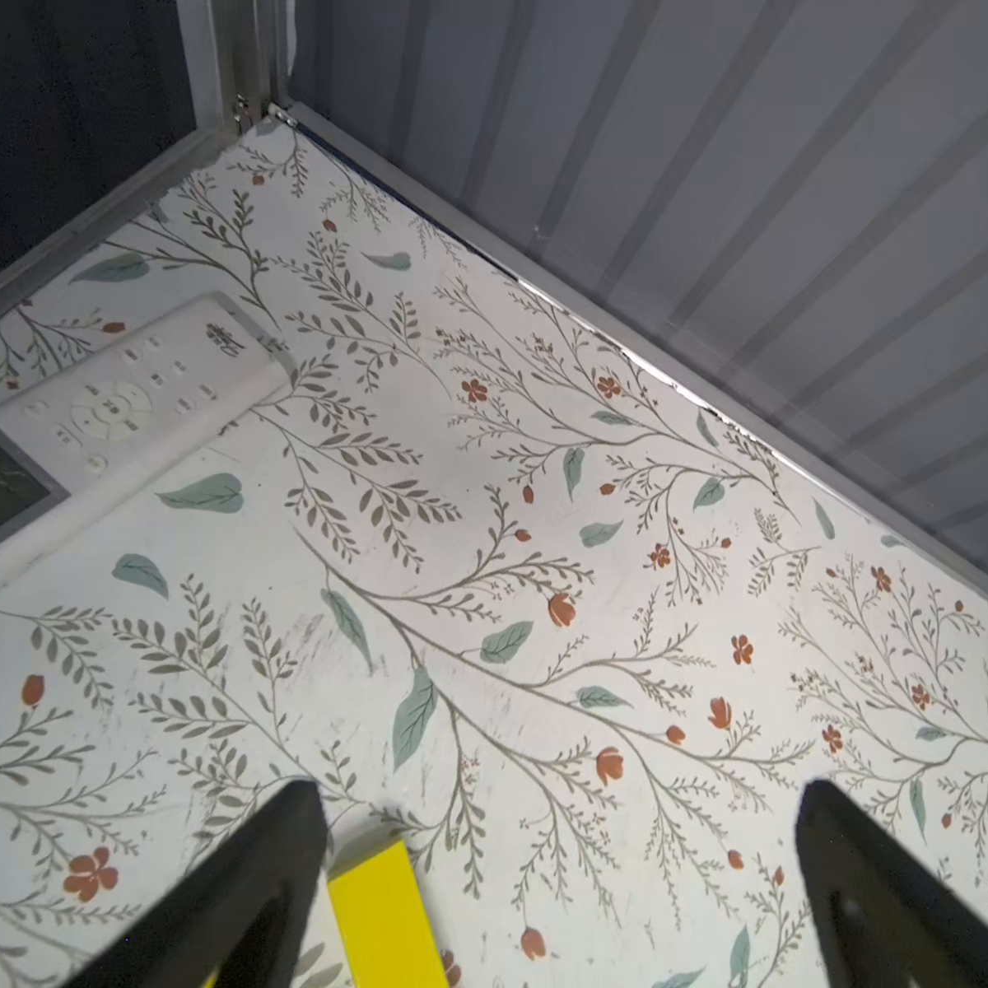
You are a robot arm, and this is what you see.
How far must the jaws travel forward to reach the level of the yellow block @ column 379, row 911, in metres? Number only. 0.055
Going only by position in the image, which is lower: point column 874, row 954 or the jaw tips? point column 874, row 954
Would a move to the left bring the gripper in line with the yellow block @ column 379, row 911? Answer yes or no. yes
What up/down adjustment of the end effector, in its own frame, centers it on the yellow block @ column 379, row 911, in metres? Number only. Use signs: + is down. 0.133
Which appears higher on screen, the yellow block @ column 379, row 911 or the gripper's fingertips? the gripper's fingertips
